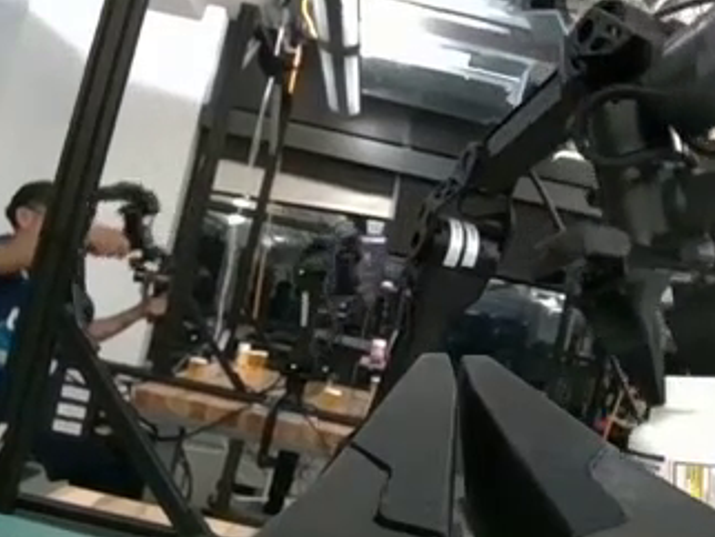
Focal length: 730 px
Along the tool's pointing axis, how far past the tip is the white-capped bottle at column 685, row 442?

about 27.1 cm

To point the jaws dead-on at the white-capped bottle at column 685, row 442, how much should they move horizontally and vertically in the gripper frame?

15.7 cm right and 19.2 cm down

